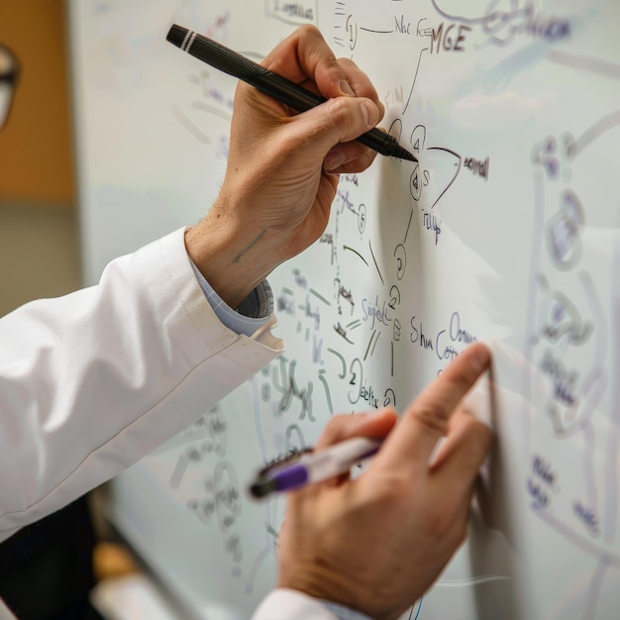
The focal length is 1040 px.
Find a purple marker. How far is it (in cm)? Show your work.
Pixel: (315, 466)
Opposite edges: (250, 490), (380, 442)
Span in pixels = √((380 - 250)² + (490 - 442)²) = 139 px
Physical span ≈ 6.6 cm
Depth = focal length × physical span / span in pixels = 1040 × 6.6 / 139 = 49.4 cm
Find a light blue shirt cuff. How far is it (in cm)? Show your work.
Pixel: (245, 310)
Opposite edges: (198, 282), (268, 318)
Span in pixels = √((268 - 198)² + (318 - 282)²) = 79 px
Physical span ≈ 4.8 cm
Depth = focal length × physical span / span in pixels = 1040 × 4.8 / 79 = 63.2 cm
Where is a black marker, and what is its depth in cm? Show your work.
Pixel: (271, 83)
Opposite edges: (170, 30), (416, 160)
Span in pixels = √((416 - 170)² + (160 - 30)²) = 278 px
Physical span ≈ 15.3 cm
Depth = focal length × physical span / span in pixels = 1040 × 15.3 / 278 = 57.2 cm
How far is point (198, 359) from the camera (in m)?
0.619
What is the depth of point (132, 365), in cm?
62.6
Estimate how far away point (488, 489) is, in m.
0.546
